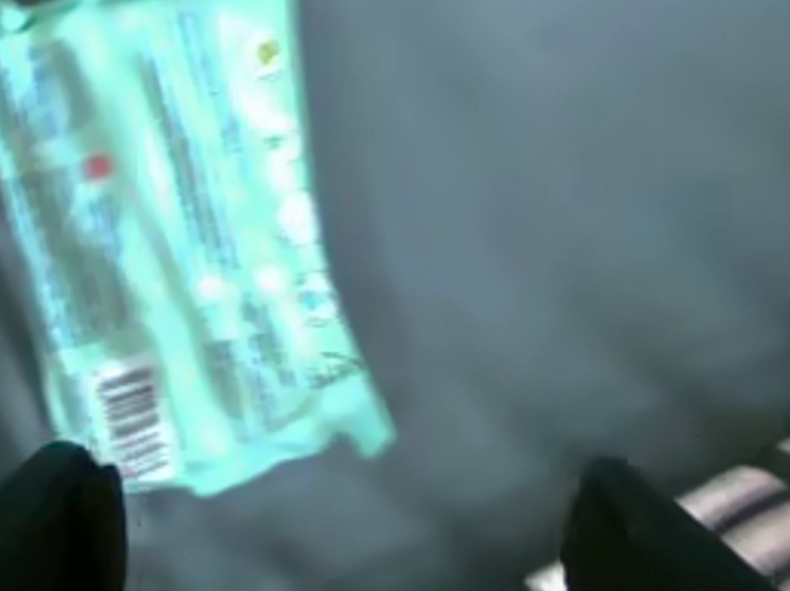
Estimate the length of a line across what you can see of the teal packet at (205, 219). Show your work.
True span: about 6.8 cm
Edges: (21, 260), (311, 196)
Span in the image = sqrt((311 - 21)^2 + (260 - 196)^2) = 297 px
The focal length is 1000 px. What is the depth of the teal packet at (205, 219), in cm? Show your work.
Depth = focal length * true span / span in the image = 1000 * 6.8 / 297 = 22.9 cm
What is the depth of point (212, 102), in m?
0.23
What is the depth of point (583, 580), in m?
0.09
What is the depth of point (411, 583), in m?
0.25
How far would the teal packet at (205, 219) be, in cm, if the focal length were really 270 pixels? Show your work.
Depth = focal length * true span / span in the image = 270 * 6.8 / 297 = 6.2 cm
